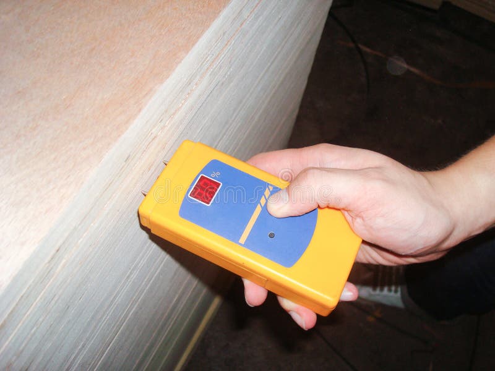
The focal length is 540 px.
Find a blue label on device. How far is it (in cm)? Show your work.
Pixel: (245, 214)
Opposite edges: (192, 183), (306, 247)
Size in the image = √((306 - 192)² + (247 - 183)²) = 131 px
True size ≈ 8.1 cm
Depth = focal length · true size / size in the image = 540 · 8.1 / 131 = 33.4 cm
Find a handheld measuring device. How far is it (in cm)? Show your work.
Pixel: (246, 227)
Opposite edges: (159, 177), (346, 277)
Size in the image = √((346 - 159)² + (277 - 177)²) = 212 px
True size ≈ 12.9 cm
Depth = focal length · true size / size in the image = 540 · 12.9 / 212 = 32.9 cm
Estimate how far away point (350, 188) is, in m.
0.340
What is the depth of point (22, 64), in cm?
28.6
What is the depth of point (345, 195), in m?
0.341
